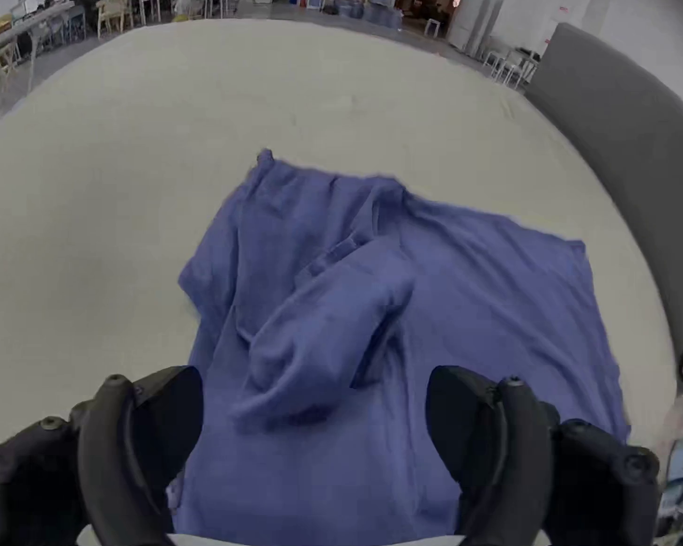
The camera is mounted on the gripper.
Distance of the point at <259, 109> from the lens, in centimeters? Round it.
33
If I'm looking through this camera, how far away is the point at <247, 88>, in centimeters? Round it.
36
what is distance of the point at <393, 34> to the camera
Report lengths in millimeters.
3622
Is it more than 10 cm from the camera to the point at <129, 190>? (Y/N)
Y.
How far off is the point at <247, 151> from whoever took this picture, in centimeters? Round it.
28
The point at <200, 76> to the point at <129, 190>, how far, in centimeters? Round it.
32
